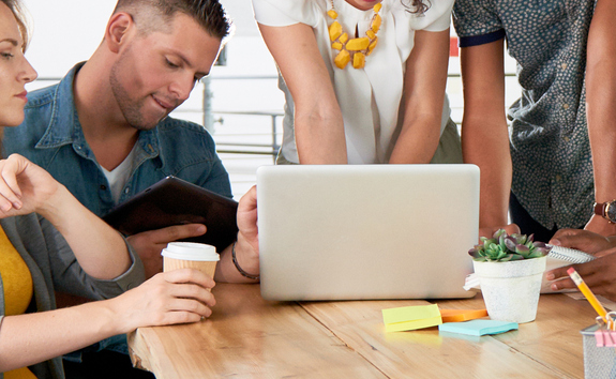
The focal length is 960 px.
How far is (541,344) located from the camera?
112 cm

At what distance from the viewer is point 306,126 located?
70.9 inches

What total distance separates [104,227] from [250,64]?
3439 mm

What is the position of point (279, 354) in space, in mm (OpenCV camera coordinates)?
(-33, 190, 1098)

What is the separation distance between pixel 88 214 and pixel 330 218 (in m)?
0.40

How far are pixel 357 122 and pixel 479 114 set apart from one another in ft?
0.93

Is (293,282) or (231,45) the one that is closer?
(293,282)

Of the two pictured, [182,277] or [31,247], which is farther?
[31,247]

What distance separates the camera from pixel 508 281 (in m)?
1.24

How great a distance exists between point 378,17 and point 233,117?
3.10 meters

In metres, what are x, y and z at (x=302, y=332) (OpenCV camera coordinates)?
(-0.01, 0.18, 1.22)

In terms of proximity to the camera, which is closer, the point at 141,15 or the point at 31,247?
the point at 31,247

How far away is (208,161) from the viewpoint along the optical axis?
2.15 meters

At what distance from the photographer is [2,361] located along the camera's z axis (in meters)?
1.25

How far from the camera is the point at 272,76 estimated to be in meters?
4.95

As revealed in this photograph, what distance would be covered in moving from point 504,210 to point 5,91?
1.10m

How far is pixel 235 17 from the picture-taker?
4.93 meters

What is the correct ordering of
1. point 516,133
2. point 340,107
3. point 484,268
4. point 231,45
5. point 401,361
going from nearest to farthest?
point 401,361, point 484,268, point 340,107, point 516,133, point 231,45

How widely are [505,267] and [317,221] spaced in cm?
28

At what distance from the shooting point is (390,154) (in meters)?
2.01

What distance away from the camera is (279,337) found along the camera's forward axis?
1.20m

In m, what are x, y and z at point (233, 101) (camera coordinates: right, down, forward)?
(-0.38, -0.44, 4.93)

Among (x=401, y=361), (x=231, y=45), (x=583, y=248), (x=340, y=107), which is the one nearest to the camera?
(x=401, y=361)
